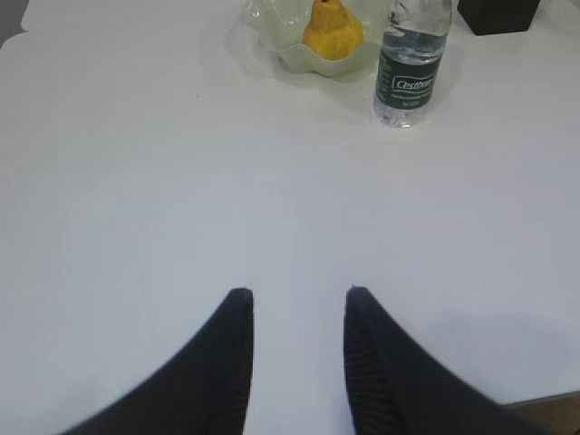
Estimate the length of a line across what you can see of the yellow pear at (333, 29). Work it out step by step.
Physical size: about 6.8 cm
Opposite edges: (310, 22), (364, 39)
Size in pixels = sqrt((364 - 310)^2 + (39 - 22)^2) = 57 px
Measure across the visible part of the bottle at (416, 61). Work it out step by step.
Physical size: about 5.7 cm
Opposite edges: (380, 52), (437, 67)
Size in pixels = sqrt((437 - 380)^2 + (67 - 52)^2) = 59 px
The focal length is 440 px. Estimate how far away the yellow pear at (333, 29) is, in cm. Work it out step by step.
Distance from the camera = focal length * physical size / size in pixels = 440 * 6.8 / 57 = 52.5 cm
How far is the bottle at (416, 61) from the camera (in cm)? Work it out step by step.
Distance from the camera = focal length * physical size / size in pixels = 440 * 5.7 / 59 = 42.5 cm
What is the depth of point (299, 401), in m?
0.316
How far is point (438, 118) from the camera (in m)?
0.498
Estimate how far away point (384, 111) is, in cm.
48.2
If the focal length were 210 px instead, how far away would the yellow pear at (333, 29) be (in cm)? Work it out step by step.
Distance from the camera = focal length * physical size / size in pixels = 210 * 6.8 / 57 = 25.1 cm
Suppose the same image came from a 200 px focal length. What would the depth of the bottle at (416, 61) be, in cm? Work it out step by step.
Distance from the camera = focal length * physical size / size in pixels = 200 * 5.7 / 59 = 19.3 cm
